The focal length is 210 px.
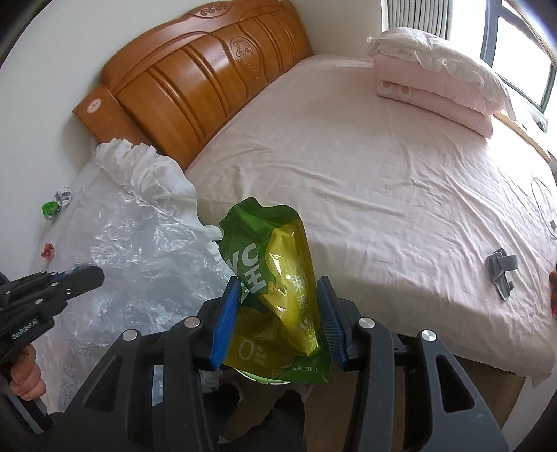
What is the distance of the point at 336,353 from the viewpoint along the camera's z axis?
0.230 feet

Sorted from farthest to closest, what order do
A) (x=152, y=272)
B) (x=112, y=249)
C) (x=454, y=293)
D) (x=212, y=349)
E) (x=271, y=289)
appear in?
(x=454, y=293) > (x=152, y=272) > (x=112, y=249) > (x=271, y=289) > (x=212, y=349)

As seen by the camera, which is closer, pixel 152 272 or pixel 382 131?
pixel 152 272

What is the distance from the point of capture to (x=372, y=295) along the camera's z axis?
18.66 inches

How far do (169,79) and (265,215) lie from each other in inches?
32.08

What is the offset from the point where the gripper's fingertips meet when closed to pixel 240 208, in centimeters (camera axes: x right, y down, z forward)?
(-2.4, -4.9, 0.2)

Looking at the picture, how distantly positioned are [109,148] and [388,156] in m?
0.869

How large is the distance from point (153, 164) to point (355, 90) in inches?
38.92

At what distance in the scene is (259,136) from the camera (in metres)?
0.783

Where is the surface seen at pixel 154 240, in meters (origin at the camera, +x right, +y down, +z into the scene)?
(-0.205, 0.018, 0.317)

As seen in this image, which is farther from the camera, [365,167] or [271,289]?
[365,167]

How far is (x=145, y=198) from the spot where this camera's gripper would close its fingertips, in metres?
0.293

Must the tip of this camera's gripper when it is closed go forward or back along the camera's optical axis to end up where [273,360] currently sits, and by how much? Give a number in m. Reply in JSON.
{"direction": "back", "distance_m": 0.021}

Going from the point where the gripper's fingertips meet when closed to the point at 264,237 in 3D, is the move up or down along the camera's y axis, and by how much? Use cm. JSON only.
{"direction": "up", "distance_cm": 3.2}

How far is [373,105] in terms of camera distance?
2.551 feet

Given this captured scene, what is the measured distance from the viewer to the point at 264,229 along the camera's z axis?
4.74 inches

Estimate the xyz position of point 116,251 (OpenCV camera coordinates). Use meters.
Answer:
(-0.261, 0.036, 0.275)

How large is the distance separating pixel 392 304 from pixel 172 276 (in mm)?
503

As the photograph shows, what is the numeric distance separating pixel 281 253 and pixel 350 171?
0.595 meters

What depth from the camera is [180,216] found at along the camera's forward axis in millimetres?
357

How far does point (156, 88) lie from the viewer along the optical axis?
0.557m

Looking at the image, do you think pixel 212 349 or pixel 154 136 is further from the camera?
pixel 154 136

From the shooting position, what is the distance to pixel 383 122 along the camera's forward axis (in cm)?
71.6

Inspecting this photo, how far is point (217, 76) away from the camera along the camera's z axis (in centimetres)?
72.5

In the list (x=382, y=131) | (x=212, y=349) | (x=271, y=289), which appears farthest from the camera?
(x=382, y=131)

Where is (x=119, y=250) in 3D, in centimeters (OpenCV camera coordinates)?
(-25.5, 3.4, 27.7)

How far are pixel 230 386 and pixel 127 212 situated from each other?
874 millimetres
